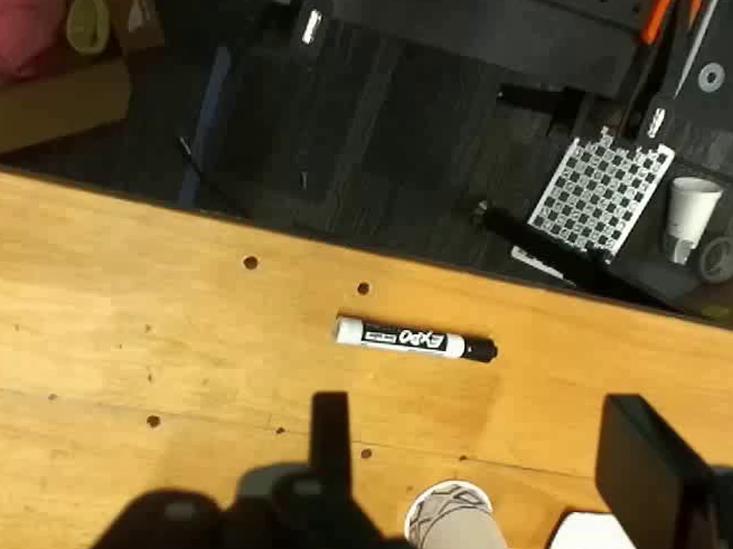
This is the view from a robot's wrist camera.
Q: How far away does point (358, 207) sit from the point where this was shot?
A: 143 centimetres, roughly.
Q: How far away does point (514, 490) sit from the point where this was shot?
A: 65 centimetres, roughly.
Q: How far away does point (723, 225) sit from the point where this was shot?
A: 161 centimetres, roughly.
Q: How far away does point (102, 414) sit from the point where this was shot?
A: 55 centimetres, roughly.
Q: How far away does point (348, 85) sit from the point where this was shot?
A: 136 centimetres, roughly.
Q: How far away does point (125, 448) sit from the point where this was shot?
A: 56 centimetres, roughly.
